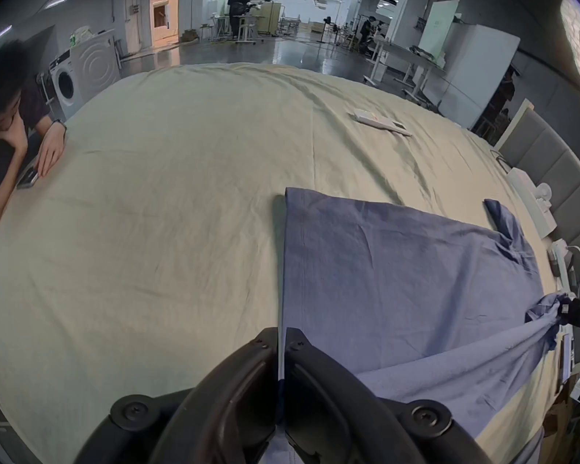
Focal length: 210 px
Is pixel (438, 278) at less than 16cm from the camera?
no

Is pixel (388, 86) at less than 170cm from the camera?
no

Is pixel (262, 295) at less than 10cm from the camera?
no

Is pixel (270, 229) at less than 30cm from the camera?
yes

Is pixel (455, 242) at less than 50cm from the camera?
yes

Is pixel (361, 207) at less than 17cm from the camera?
no

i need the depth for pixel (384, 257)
around 21.8cm

